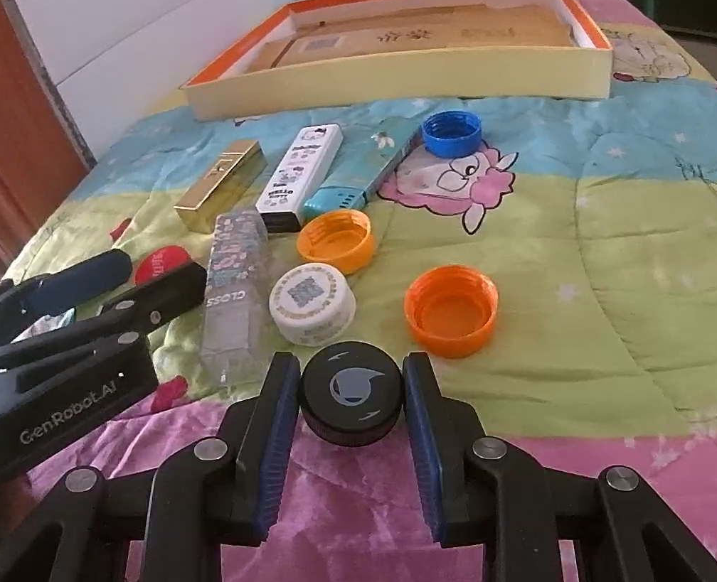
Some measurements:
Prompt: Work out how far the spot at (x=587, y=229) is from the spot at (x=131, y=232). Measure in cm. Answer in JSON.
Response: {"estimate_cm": 23.6}

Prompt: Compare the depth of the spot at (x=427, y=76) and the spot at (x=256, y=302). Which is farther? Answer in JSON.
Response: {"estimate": "spot at (x=427, y=76)"}

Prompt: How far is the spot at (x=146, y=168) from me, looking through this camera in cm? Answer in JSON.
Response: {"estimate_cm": 28.1}

